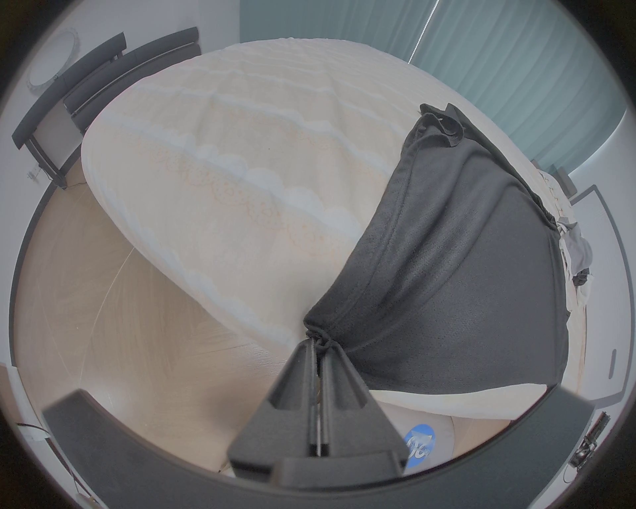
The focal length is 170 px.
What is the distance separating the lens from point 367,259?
91 millimetres

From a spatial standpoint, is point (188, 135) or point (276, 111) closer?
point (188, 135)

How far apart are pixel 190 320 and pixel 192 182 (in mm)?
513

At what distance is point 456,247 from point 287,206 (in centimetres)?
11.7

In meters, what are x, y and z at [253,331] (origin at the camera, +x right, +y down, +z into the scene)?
(-0.037, 0.044, 0.091)

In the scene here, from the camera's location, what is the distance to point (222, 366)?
418 mm

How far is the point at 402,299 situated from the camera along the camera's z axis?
3.75 inches

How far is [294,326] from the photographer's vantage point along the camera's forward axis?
0.086m

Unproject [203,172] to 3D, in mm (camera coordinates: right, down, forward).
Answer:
(-77, -55, 97)

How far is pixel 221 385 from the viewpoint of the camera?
0.410 metres

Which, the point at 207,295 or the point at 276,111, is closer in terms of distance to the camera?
the point at 207,295

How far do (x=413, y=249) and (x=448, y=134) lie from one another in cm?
20.1

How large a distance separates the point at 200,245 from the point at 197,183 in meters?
0.044

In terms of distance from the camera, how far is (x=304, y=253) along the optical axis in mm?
93

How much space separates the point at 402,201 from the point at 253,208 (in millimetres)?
101

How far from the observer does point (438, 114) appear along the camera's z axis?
0.167 m

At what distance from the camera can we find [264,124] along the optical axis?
0.120 metres

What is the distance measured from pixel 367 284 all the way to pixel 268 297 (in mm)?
53

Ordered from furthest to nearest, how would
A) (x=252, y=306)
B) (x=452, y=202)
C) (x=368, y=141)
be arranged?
(x=368, y=141), (x=452, y=202), (x=252, y=306)

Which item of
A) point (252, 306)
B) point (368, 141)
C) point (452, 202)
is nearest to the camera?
point (252, 306)

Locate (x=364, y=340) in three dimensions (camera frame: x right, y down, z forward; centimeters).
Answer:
(2.8, 5.0, 9.3)

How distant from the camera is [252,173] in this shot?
102 millimetres

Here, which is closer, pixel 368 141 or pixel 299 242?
pixel 299 242
